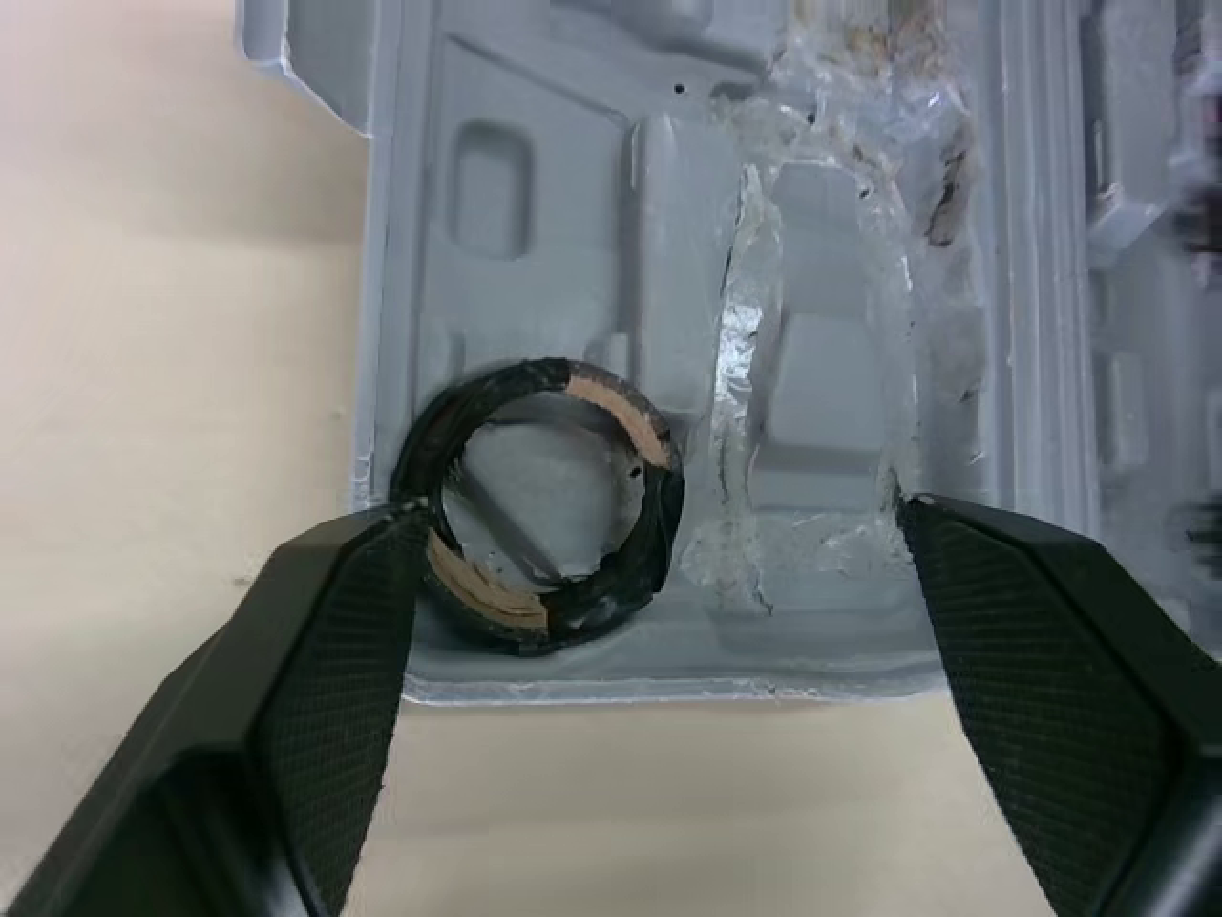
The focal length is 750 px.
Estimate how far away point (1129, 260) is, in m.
0.170
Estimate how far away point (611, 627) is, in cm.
12.6
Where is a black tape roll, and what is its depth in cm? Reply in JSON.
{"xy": [510, 619], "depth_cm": 11.8}
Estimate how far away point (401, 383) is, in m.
0.122
